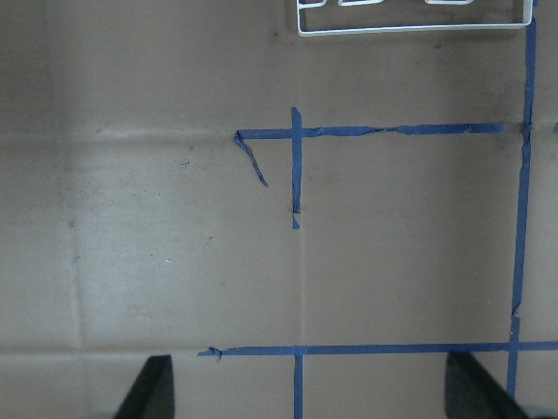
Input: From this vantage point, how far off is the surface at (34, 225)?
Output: 484 millimetres
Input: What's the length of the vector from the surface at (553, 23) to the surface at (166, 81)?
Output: 397 millimetres
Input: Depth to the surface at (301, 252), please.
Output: 489 millimetres
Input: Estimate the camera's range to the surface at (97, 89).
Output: 461 millimetres
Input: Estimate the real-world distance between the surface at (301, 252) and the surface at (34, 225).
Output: 292 millimetres
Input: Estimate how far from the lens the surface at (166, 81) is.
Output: 460 millimetres
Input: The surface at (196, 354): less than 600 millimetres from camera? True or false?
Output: true
